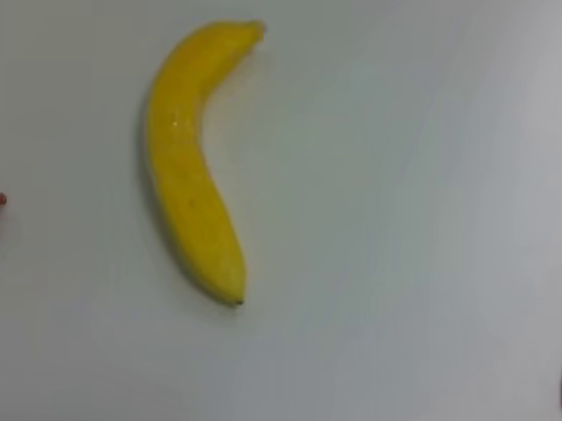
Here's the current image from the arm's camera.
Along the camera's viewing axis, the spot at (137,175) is 45.4 centimeters out.
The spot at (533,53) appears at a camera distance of 49.2 centimeters.
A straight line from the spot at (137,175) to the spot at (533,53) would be 24.4 centimeters long.
